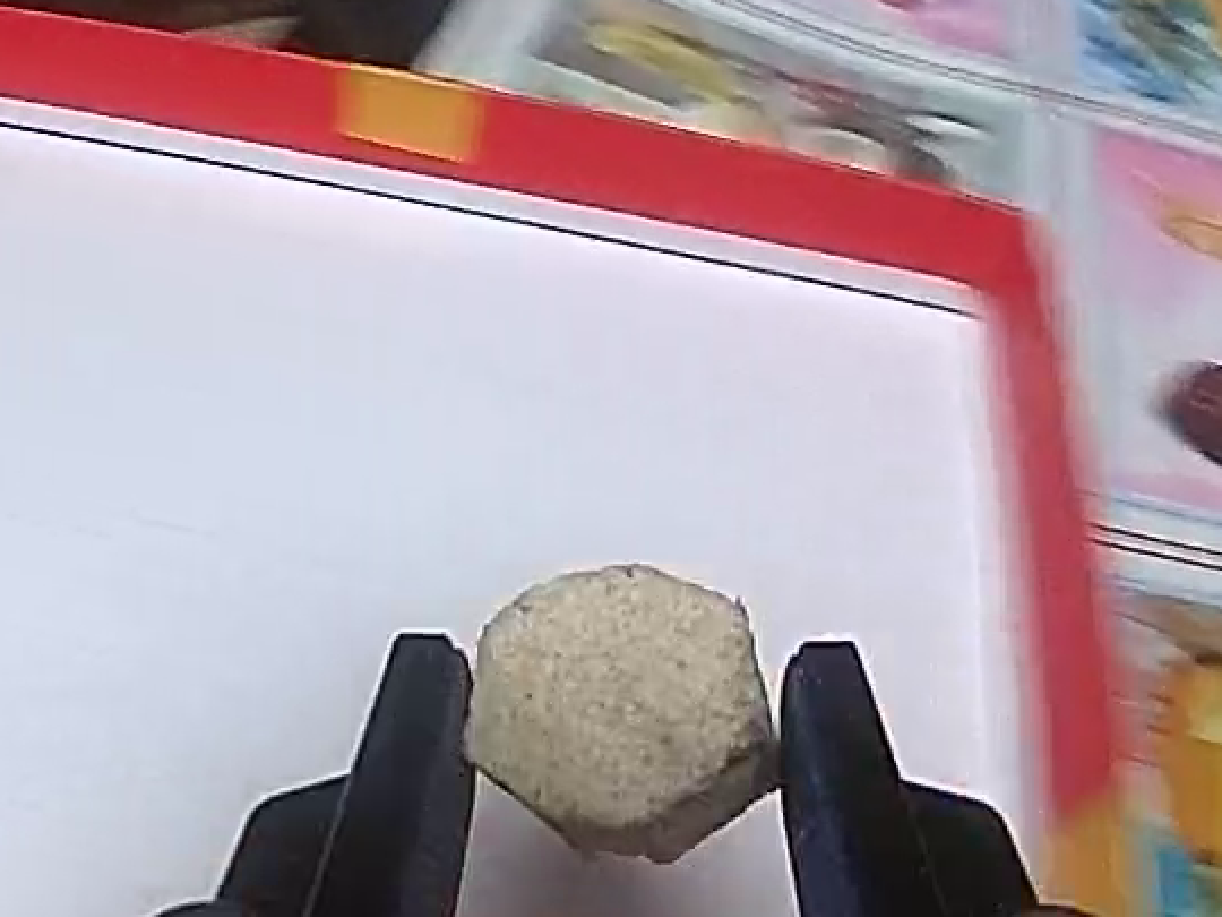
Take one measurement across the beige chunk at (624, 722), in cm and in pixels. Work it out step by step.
Actual span ≈ 2.7 cm
Endpoints: (608, 852), (645, 567)
Span in the image = √((645 − 608)² + (852 − 567)²) = 287 px
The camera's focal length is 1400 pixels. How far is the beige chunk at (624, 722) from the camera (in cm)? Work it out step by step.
Depth = focal length × actual span ÷ span in the image = 1400 × 2.7 ÷ 287 = 13.2 cm
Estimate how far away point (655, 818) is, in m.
0.121
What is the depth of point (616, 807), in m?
0.121
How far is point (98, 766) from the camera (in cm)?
18.4
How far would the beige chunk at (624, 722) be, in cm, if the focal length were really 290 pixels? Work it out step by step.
Depth = focal length × actual span ÷ span in the image = 290 × 2.7 ÷ 287 = 2.7 cm
